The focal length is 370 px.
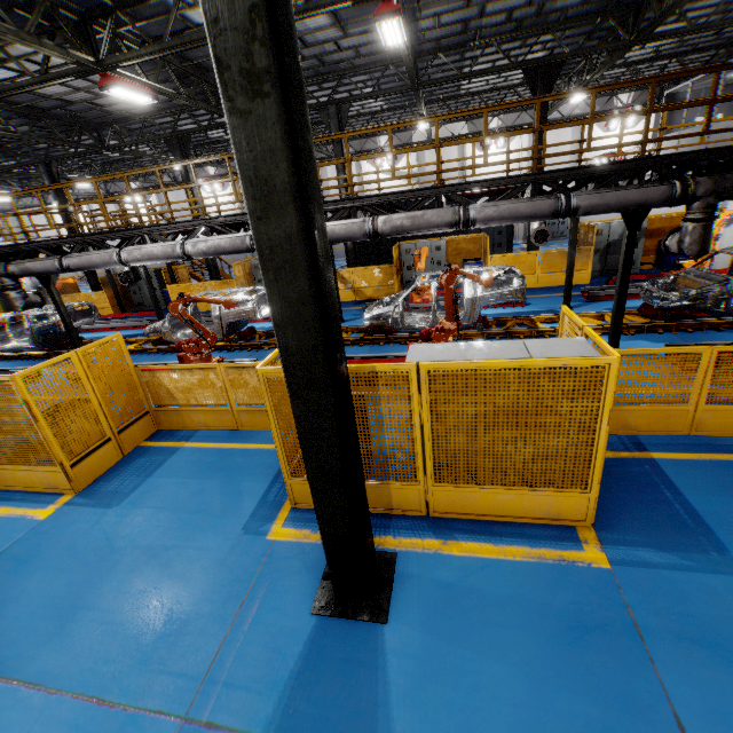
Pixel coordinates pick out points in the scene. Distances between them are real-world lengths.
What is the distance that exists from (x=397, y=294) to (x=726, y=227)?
12.3 metres

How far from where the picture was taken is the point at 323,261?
8.96 feet

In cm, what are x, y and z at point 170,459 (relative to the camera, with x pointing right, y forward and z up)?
(-372, 694, -177)

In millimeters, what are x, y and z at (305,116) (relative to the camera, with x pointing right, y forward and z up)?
(-410, 2455, 1676)

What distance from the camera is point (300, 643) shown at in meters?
3.68

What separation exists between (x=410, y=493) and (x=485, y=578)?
4.22 ft

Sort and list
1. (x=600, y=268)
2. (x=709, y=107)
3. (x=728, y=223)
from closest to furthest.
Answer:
(x=709, y=107) → (x=728, y=223) → (x=600, y=268)

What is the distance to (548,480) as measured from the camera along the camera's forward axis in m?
4.40

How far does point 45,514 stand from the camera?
233 inches

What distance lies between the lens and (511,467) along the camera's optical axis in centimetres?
443

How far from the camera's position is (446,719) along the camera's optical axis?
300 centimetres

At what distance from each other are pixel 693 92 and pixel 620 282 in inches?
1090

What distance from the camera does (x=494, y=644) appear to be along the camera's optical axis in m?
3.46

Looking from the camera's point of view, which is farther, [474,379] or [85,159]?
[85,159]

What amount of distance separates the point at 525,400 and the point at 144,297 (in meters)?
23.0

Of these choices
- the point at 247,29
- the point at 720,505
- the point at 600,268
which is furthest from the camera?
the point at 600,268

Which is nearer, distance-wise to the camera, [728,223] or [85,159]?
[728,223]

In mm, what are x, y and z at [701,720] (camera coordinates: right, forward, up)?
(2574, 2816, -2724)

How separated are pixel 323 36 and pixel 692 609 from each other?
636 inches

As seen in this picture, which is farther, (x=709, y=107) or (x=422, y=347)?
(x=709, y=107)

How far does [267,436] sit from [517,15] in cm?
1560

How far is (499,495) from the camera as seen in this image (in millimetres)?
4621

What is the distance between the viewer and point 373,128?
26.3 feet
